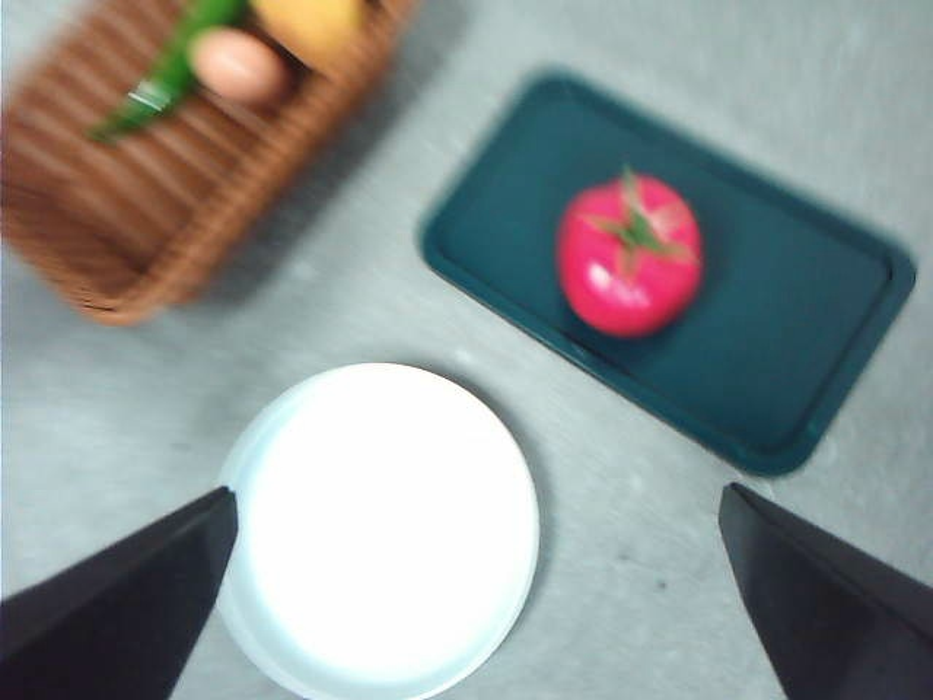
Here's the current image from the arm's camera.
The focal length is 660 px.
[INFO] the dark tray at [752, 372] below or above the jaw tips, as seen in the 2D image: above
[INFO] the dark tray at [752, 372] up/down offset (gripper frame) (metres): down 0.077
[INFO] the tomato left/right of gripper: right
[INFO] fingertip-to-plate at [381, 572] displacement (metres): left 0.056, down 0.184, forward 0.201
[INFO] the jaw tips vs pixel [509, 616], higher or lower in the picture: higher
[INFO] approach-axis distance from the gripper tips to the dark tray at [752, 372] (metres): 0.242
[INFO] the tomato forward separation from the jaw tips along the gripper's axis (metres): 0.229
